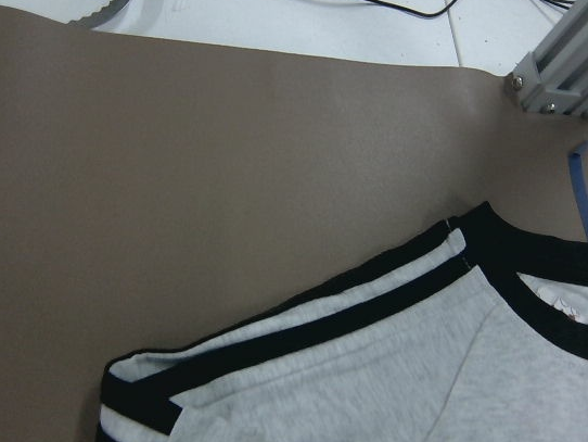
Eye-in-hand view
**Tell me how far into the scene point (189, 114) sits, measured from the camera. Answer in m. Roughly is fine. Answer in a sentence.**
Its depth is about 0.29 m.

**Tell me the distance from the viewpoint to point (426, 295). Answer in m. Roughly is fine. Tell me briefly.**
Somewhere near 0.26 m.

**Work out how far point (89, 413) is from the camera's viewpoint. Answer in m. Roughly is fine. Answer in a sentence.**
I'd say 0.22 m.

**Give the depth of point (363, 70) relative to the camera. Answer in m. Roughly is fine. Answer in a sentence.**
It's roughly 0.32 m from the lens.

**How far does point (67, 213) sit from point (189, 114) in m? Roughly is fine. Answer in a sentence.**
The distance is about 0.08 m.

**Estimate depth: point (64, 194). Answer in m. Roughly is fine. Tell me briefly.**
Estimated at 0.25 m.

